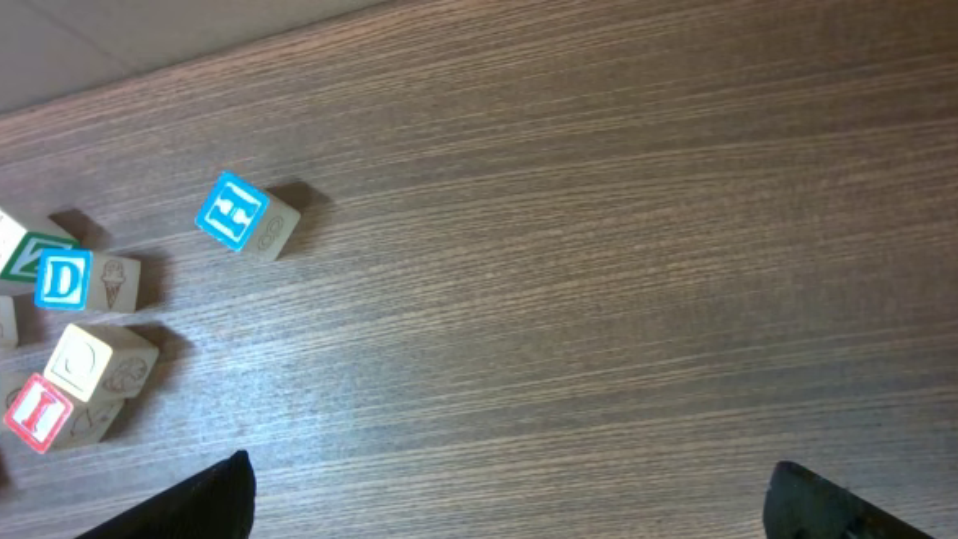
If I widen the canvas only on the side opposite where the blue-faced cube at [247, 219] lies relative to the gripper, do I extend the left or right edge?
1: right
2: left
1
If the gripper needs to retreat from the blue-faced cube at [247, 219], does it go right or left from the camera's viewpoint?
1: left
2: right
2
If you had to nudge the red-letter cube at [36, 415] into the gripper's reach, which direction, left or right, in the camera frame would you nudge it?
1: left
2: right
2
